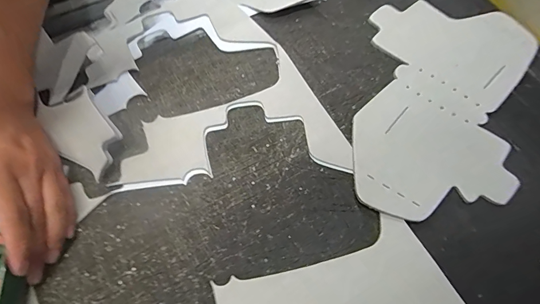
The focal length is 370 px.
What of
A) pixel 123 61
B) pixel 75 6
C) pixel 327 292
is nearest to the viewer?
pixel 327 292

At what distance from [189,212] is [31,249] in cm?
12.6

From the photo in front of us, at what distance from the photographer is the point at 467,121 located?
37.8cm

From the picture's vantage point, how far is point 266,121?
1.201 feet

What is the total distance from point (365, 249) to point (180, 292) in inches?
6.21

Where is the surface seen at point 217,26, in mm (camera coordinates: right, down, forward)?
(-62, -144, 420)

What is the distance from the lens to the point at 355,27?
43.6 cm

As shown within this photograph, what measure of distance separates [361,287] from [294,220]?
0.245 ft

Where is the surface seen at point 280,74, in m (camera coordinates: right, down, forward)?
(0.010, -0.083, 0.395)

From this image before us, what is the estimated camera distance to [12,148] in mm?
271

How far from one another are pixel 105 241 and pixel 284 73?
0.241 metres

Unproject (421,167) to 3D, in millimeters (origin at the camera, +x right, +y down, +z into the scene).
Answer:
(137, 14, 347)

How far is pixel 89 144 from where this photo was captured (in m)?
0.320

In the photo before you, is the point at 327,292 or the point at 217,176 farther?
the point at 217,176

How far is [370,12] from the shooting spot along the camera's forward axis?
1.446 ft

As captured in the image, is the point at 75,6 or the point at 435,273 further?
the point at 75,6

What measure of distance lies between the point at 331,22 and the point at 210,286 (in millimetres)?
319

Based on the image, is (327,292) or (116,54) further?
(116,54)

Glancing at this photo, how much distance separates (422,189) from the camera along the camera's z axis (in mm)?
335

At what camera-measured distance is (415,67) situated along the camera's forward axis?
0.404 meters

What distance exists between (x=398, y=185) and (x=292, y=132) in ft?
0.350

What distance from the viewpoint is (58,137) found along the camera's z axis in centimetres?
33.2

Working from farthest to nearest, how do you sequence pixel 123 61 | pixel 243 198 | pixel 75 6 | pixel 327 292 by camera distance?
pixel 75 6 → pixel 123 61 → pixel 243 198 → pixel 327 292
